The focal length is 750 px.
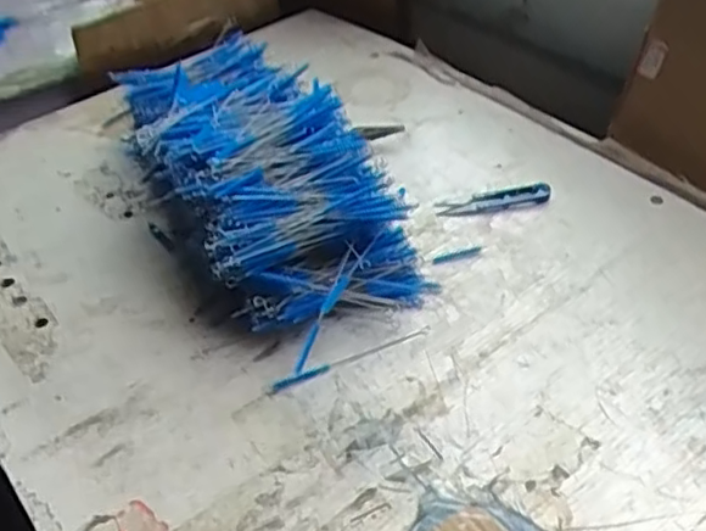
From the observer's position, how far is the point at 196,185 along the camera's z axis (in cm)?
58.8

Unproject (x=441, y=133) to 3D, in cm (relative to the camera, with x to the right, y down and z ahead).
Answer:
(9.2, -13.7, 77.7)

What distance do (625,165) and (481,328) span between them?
27.7 cm

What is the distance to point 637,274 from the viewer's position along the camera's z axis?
2.009 feet

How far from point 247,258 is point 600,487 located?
28.5cm

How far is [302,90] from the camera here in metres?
0.680

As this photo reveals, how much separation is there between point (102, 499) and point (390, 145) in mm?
430

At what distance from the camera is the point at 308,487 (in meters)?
0.485

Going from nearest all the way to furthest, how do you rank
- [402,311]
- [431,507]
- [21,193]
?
[431,507] → [402,311] → [21,193]

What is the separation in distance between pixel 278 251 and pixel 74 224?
0.264 meters

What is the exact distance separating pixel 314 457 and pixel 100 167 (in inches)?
16.74

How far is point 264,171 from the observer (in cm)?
58.4

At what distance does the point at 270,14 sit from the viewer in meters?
1.024

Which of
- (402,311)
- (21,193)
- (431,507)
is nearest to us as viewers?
(431,507)

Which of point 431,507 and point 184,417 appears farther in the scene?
point 184,417

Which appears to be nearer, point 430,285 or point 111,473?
point 111,473

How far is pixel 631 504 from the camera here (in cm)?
46.3

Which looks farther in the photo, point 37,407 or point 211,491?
point 37,407

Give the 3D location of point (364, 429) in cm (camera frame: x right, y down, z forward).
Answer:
(0.8, 11.3, 51.5)

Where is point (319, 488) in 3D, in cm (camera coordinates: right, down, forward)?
(-2.2, 14.4, 48.3)

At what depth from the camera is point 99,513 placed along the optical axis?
483 millimetres

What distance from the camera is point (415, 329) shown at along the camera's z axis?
0.578 meters

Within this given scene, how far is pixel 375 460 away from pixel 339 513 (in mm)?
45
